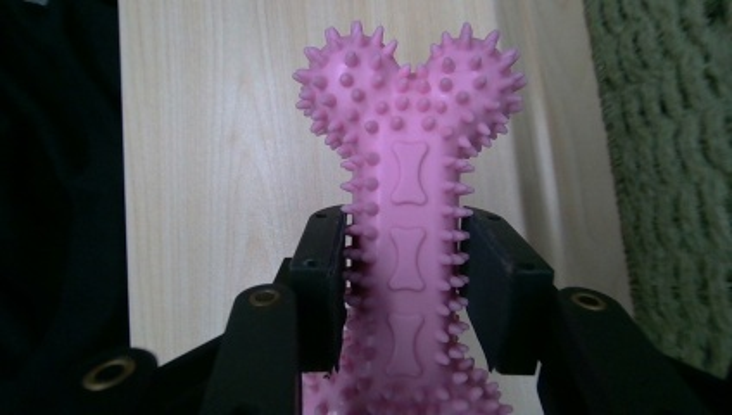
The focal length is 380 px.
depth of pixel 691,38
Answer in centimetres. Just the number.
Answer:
13
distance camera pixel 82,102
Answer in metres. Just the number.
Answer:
0.27
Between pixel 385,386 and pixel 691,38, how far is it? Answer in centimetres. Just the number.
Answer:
15
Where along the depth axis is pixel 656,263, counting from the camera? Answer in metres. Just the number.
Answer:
0.15
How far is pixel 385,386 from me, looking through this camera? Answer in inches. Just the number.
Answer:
3
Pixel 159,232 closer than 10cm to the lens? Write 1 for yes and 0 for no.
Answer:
0
